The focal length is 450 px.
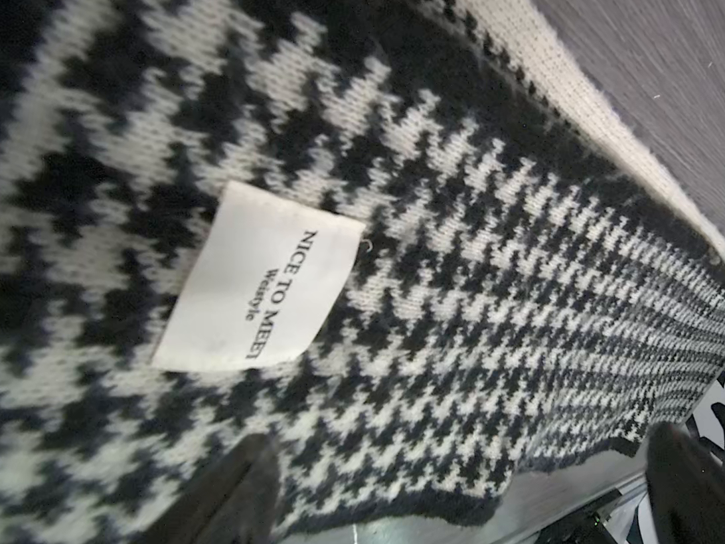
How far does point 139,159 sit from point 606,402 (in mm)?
394

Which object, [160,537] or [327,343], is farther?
[327,343]

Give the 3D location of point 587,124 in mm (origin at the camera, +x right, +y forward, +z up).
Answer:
(91, 163, 56)

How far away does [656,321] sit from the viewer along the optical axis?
0.334 meters

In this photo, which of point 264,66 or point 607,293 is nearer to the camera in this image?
point 264,66

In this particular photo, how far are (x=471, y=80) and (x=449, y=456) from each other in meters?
0.189

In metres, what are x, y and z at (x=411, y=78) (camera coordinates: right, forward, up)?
(0.014, 0.120, 0.051)

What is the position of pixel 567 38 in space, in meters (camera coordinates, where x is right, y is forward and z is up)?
(0.072, 0.139, 0.077)

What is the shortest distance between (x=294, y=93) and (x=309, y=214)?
3.3cm

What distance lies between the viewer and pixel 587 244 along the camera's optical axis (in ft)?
0.696

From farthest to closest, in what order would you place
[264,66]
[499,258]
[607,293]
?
[607,293], [499,258], [264,66]

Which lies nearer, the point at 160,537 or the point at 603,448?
the point at 160,537

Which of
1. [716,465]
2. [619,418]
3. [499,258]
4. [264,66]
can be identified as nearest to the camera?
[716,465]

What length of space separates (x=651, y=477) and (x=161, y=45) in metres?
0.132

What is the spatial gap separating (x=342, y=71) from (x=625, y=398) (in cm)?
41.3

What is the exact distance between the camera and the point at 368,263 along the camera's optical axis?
153 millimetres

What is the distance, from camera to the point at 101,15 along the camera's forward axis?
8.8 cm

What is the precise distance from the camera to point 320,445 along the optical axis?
7.59 inches

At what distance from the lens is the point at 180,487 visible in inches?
6.74

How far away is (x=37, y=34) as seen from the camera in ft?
0.285

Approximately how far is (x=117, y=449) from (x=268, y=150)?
0.093 m

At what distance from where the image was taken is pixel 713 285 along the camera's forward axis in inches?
14.44

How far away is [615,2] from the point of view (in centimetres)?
13.8
